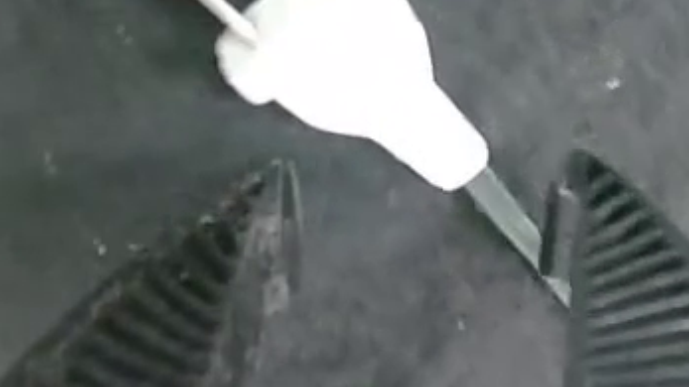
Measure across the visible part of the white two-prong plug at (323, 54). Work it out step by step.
Real span ≈ 2.4 cm
Edges: (244, 97), (410, 7)
Span in the image = sqrt((410 - 244)^2 + (97 - 7)^2) = 189 px
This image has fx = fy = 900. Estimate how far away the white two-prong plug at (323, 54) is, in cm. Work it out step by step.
Distance = focal length * real span / span in the image = 900 * 2.4 / 189 = 11.4 cm
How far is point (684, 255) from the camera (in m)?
0.10
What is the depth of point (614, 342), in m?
0.09
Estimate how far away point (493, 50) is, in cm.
12.9
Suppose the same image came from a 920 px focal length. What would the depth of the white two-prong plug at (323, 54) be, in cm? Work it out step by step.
Distance = focal length * real span / span in the image = 920 * 2.4 / 189 = 11.7 cm
